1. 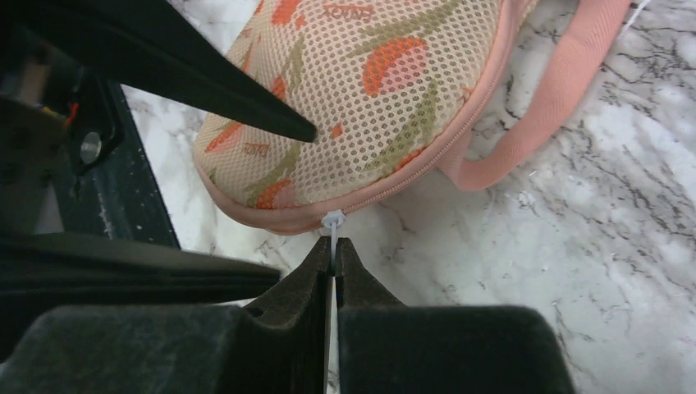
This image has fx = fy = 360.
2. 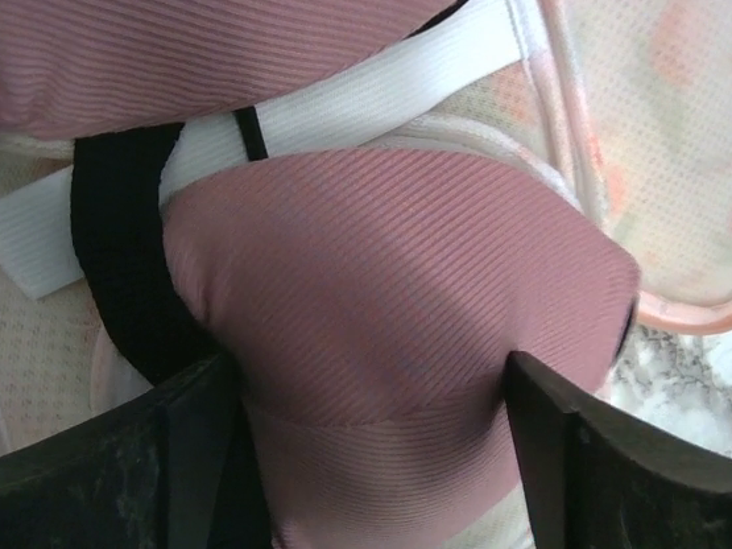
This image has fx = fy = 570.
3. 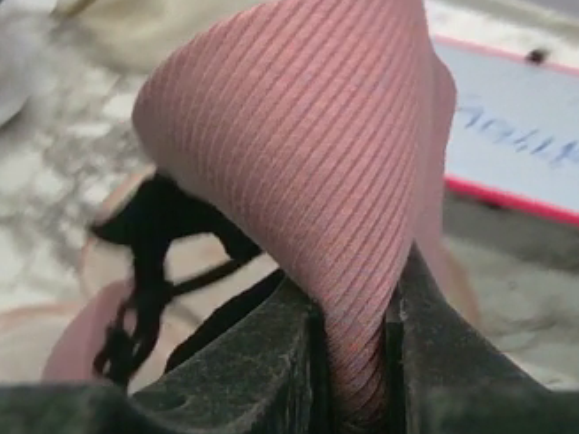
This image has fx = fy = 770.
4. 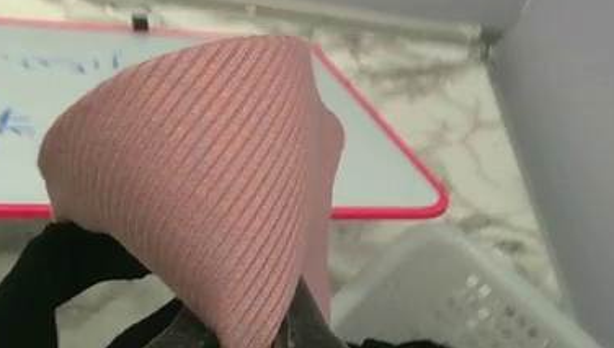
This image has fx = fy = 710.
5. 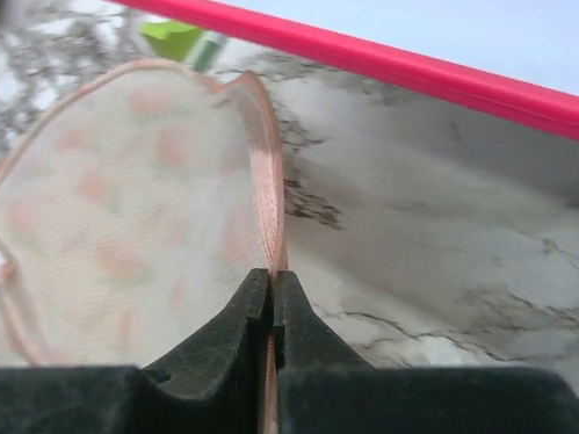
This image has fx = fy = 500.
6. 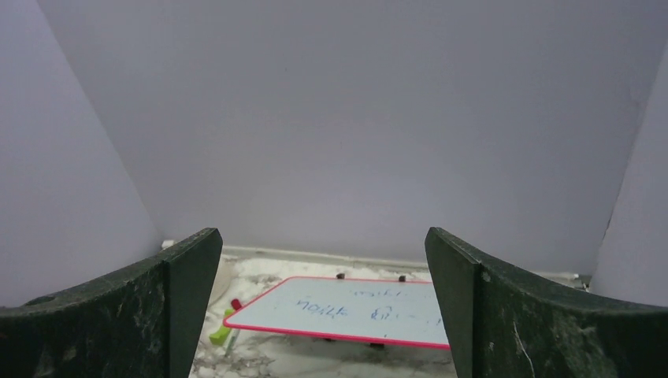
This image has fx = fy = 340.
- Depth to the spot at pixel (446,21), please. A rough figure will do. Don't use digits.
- five hundred sixty-four millimetres
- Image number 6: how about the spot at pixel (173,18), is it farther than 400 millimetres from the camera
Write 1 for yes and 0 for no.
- 1
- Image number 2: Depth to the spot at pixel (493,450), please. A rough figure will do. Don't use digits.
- one hundred fifty-one millimetres
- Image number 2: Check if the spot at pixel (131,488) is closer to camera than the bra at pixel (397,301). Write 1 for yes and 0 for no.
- 1
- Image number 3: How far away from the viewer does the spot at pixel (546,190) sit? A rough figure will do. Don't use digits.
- four hundred forty millimetres
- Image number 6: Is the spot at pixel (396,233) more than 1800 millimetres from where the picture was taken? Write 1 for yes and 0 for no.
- 0
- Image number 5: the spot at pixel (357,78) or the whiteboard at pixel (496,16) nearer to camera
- the whiteboard at pixel (496,16)
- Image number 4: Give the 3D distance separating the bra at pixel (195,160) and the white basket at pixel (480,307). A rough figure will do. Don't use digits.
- three hundred ninety-eight millimetres
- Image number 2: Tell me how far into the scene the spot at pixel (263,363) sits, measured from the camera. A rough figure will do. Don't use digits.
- one hundred thirty-four millimetres
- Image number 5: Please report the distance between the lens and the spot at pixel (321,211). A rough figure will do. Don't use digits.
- two hundred seventy-nine millimetres
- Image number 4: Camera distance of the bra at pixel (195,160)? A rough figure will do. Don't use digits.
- one hundred ten millimetres
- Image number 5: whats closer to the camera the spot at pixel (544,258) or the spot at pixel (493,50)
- the spot at pixel (493,50)
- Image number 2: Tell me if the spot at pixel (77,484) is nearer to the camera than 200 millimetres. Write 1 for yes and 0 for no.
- 1
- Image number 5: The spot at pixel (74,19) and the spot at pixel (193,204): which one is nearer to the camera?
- the spot at pixel (193,204)
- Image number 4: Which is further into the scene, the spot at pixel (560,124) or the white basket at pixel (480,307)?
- the spot at pixel (560,124)
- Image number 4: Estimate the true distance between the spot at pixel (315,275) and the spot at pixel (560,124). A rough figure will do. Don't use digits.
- six hundred nineteen millimetres
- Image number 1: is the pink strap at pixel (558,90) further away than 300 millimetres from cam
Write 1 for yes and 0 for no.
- 0
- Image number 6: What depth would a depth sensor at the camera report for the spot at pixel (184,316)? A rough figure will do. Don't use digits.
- one hundred thirteen millimetres
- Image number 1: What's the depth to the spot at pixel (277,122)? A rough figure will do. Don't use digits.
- one hundred thirteen millimetres
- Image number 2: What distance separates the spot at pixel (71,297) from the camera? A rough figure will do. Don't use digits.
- one hundred forty millimetres
